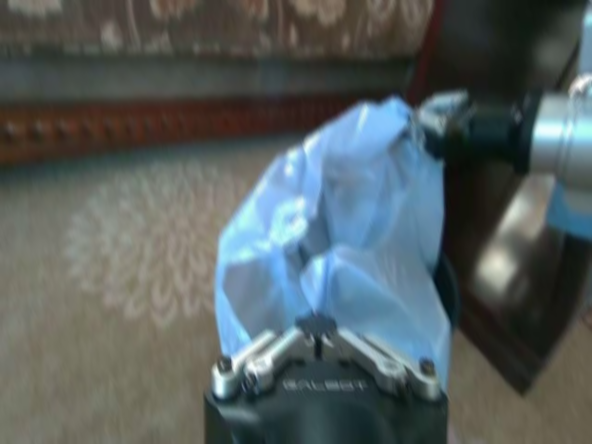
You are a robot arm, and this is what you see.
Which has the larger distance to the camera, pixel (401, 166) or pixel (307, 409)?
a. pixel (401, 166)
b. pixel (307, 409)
a.

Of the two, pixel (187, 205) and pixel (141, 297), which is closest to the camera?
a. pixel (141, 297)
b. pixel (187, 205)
a.

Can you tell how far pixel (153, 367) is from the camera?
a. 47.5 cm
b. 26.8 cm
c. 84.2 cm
a.

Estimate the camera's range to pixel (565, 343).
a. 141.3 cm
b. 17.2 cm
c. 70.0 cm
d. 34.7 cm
c.

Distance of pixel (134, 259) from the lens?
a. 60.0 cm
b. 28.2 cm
a.

